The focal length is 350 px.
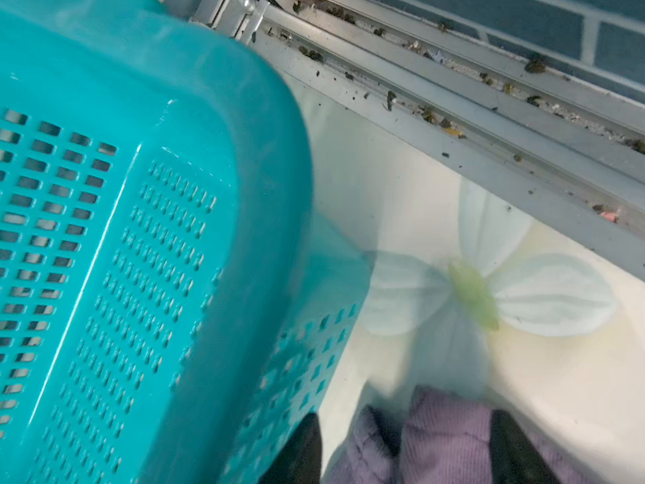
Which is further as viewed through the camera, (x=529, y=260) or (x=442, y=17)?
(x=442, y=17)

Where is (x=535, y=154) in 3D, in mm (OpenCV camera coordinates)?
(99, -38, 146)

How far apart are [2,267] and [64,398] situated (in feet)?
0.288

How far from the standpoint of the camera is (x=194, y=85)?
3.28 inches

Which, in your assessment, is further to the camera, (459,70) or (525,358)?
(459,70)

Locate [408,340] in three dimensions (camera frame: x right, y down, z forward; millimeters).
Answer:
(39, 40, 151)

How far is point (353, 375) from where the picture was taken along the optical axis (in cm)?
16.5

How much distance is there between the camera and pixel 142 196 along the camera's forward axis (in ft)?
0.800

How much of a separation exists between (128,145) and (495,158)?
0.216 m

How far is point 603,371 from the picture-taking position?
0.358 ft

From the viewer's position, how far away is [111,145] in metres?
0.240

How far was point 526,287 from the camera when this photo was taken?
126 mm

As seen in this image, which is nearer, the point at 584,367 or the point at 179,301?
the point at 584,367

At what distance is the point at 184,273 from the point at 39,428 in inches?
5.96

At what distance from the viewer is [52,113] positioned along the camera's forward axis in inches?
8.42

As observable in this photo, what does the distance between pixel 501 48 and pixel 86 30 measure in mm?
185

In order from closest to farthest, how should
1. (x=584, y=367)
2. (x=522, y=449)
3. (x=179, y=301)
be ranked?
(x=522, y=449) → (x=584, y=367) → (x=179, y=301)

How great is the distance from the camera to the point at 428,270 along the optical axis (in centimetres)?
14.9

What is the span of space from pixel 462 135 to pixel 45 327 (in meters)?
0.279

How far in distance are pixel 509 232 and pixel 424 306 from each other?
0.154ft

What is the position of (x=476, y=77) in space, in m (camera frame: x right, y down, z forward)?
(0.085, -0.084, 0.176)

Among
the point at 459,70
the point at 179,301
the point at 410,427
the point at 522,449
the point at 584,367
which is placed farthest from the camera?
the point at 179,301

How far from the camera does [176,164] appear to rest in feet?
0.750
